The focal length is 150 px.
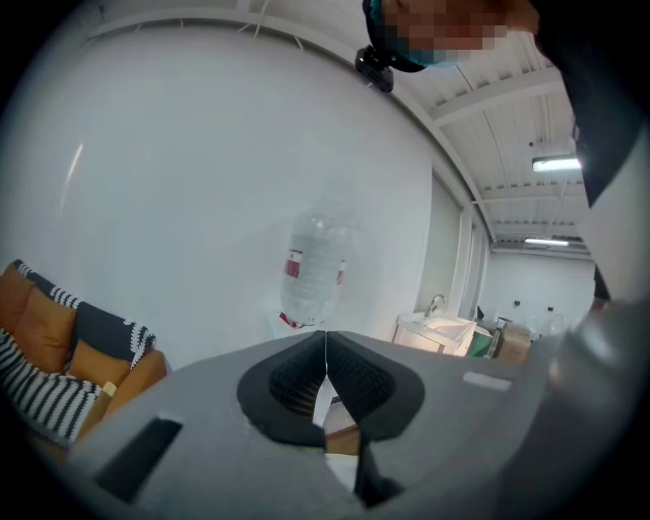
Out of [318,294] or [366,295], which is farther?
[366,295]

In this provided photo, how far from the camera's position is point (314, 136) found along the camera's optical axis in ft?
2.426

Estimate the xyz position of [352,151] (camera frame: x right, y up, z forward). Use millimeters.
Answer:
(174, 674, 859)

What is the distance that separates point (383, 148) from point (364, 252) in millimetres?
821

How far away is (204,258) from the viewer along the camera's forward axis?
567mm

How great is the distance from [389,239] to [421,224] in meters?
0.514

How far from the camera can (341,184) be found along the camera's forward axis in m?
0.839

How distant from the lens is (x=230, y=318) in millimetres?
629

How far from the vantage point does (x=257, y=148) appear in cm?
62.0

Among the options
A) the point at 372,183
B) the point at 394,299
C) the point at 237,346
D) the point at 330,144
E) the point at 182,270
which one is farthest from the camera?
the point at 394,299

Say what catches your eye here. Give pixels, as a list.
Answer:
- water bottle (314,266)

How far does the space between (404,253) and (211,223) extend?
127.3 cm

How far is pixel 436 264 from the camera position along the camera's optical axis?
176.6cm

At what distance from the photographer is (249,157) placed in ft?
2.000

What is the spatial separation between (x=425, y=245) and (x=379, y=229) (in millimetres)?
676

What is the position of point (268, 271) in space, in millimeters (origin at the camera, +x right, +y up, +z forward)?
(-270, -69, 699)

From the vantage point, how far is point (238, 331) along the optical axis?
64.8 centimetres

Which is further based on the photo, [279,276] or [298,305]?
[279,276]
